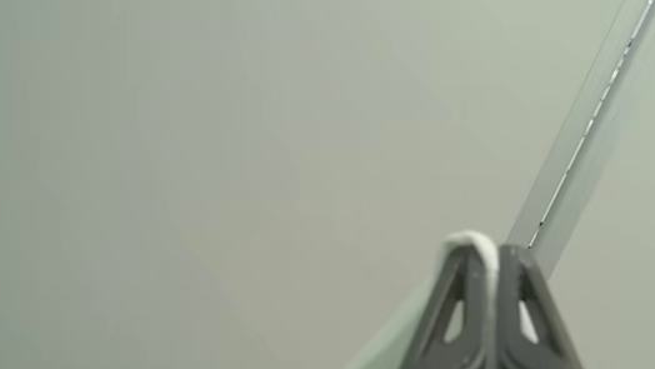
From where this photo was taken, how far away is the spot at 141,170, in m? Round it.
The camera is 0.54 meters from the spot at 141,170.
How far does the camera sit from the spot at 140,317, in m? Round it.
Its depth is about 0.55 meters.
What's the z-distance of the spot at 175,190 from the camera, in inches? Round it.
21 inches from the camera.
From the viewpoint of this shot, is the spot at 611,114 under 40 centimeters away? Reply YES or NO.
NO
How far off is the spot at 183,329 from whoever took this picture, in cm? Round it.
It's roughly 55 centimeters from the lens.
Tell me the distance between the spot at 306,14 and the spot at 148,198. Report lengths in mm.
I'd say 200 millimeters.
